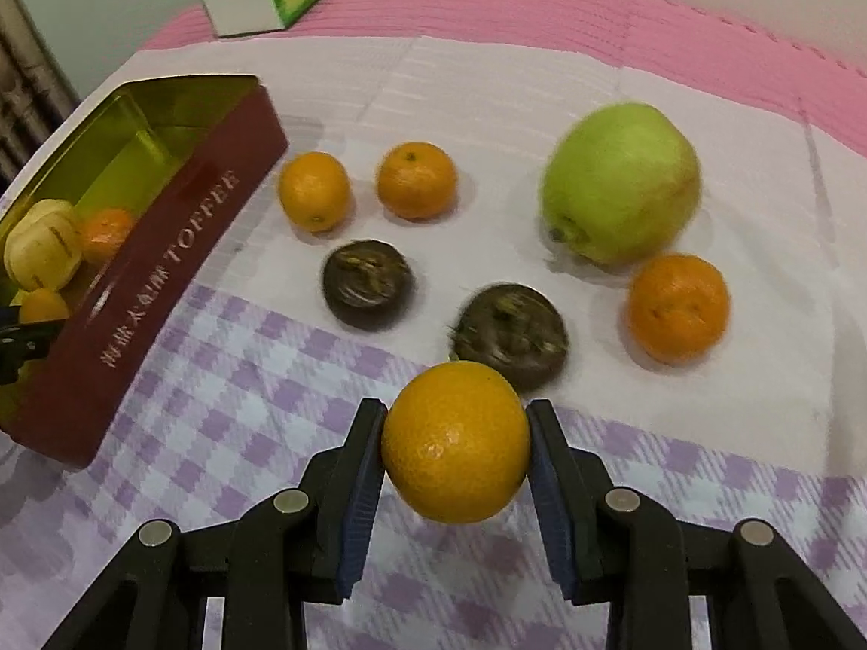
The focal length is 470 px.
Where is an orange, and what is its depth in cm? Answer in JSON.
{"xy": [454, 452], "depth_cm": 9.5}
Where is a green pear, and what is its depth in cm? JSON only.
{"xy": [619, 182], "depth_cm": 15.6}
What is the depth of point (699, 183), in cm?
16.3
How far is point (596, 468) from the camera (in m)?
0.088
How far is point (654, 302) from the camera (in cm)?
15.4
